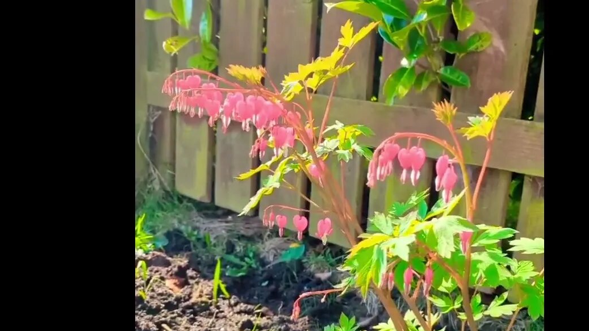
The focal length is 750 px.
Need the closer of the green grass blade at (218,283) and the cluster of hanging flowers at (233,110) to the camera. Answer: the cluster of hanging flowers
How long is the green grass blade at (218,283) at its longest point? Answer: 0.10 meters
